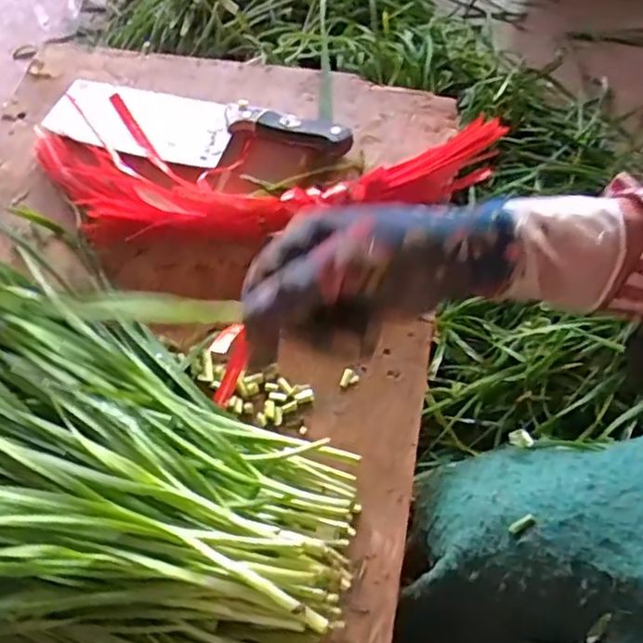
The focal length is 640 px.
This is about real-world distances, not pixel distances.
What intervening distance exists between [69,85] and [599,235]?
1.744ft

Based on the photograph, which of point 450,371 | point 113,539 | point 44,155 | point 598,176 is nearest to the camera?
point 113,539

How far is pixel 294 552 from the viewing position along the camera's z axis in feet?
1.111

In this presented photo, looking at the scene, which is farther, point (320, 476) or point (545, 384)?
point (545, 384)

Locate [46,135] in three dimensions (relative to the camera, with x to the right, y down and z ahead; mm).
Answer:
(-248, -168, 574)

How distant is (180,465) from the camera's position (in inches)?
14.24

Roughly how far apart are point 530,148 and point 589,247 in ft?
2.338

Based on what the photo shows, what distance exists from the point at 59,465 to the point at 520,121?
89.1cm

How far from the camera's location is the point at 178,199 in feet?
1.637

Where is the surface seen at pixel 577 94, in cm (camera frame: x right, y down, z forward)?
(43.6, -38.7, 108.3)

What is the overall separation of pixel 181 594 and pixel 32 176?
1.349 ft

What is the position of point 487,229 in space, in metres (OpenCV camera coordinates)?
(0.084, -0.047, 0.323)

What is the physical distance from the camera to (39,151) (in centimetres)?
57.2

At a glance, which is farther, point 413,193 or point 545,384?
point 545,384

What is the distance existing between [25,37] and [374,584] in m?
1.308

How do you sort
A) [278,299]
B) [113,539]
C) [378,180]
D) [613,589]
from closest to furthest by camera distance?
[278,299]
[113,539]
[613,589]
[378,180]

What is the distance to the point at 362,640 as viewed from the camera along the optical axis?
397 millimetres

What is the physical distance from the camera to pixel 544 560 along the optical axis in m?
0.403

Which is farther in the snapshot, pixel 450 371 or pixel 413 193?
pixel 450 371

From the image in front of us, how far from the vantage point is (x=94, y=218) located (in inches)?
20.60

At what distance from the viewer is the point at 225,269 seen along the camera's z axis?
0.521 m

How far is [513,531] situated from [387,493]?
0.278ft

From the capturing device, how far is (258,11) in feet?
3.112
